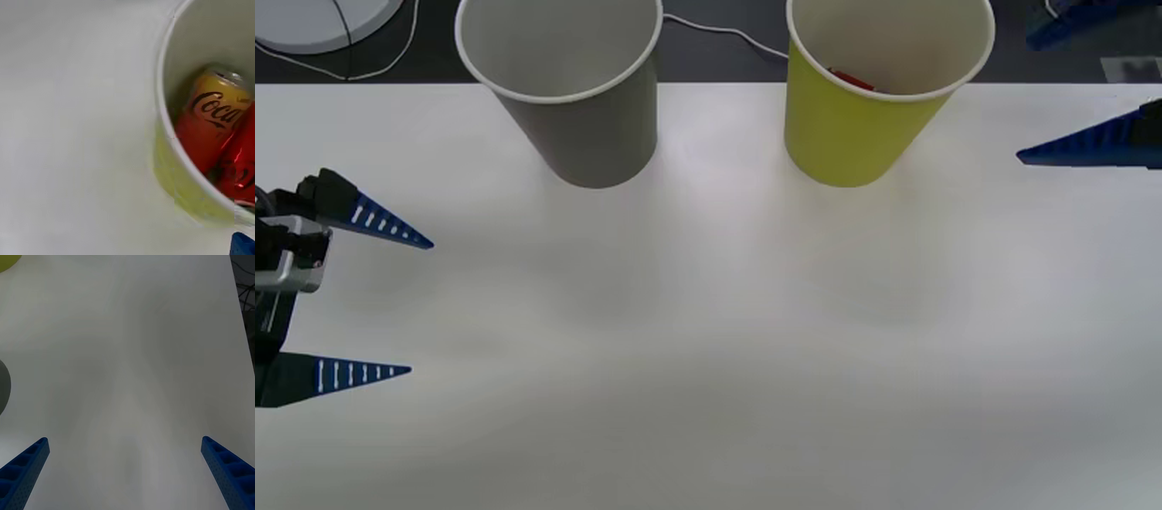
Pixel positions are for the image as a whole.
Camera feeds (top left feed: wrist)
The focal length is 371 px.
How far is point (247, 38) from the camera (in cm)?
34.9
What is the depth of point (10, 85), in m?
0.509
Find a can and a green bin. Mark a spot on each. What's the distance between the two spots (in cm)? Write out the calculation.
Can: at (211, 111), depth ≈ 34.9 cm
Green bin: at (167, 120), depth ≈ 24.1 cm
Difference across the image ≈ 6.4 cm
Depth difference = 34.9 − 24.1 = 10.8 cm
Total distance = √(difference across the image² + depth difference²) = √(6.4² + 10.8²) = 12.6 cm
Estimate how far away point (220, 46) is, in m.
0.354
